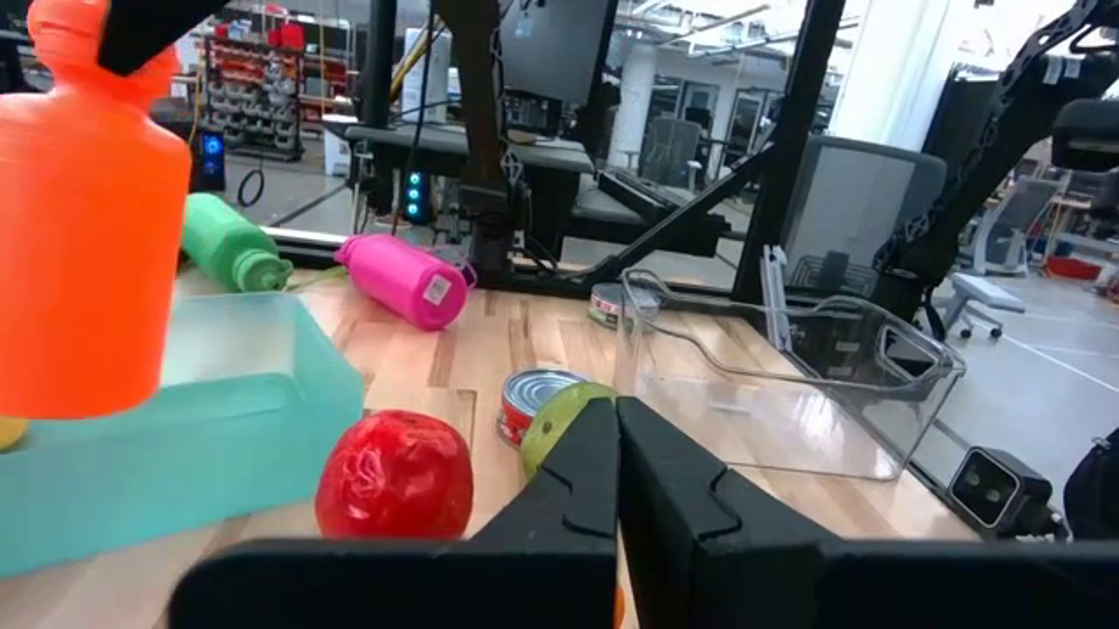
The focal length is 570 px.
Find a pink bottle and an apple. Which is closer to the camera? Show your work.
Pink bottle: at (413, 282), depth ≈ 57.1 cm
Apple: at (394, 491), depth ≈ 26.8 cm
Depths: 26.8 < 57.1
Answer: apple
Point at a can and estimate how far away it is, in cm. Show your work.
Position in the image: (530, 387)
Opposite edges: (499, 427), (554, 370)
Size in pixels = √((554 − 499)² + (427 − 370)²) = 79 px
Actual size ≈ 6.5 cm
Distance = focal length × actual size / size in pixels = 570 × 6.5 / 79 = 46.9 cm
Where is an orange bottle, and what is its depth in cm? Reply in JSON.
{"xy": [95, 166], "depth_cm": 23.4}
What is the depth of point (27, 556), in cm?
25.9
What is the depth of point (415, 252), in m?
0.605
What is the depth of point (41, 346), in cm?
23.9
